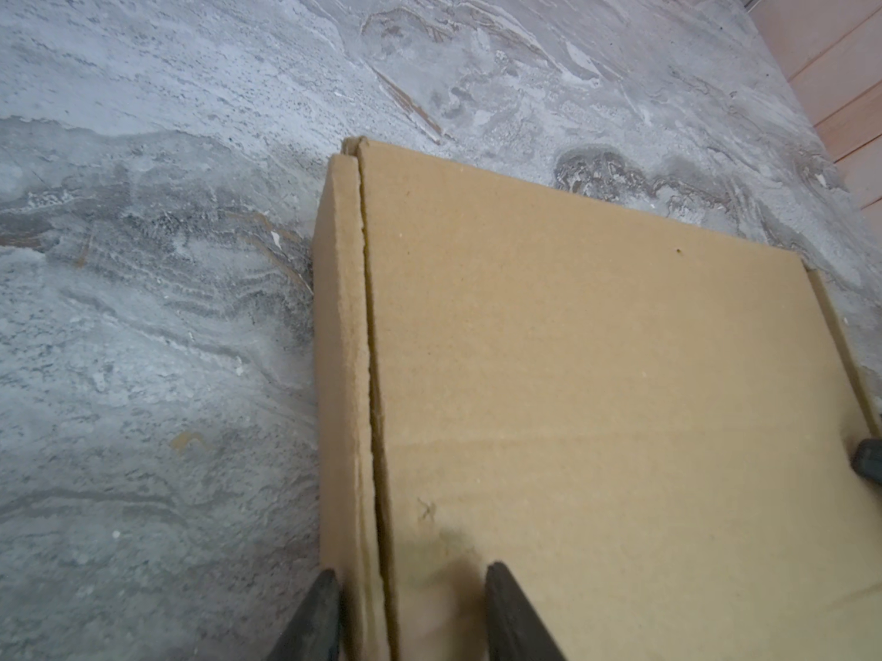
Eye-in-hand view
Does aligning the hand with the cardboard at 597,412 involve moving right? yes
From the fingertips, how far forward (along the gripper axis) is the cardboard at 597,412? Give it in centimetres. 5.1 cm
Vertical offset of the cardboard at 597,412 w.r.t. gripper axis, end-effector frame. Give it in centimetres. up: 1.3 cm
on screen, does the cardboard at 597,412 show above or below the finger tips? above
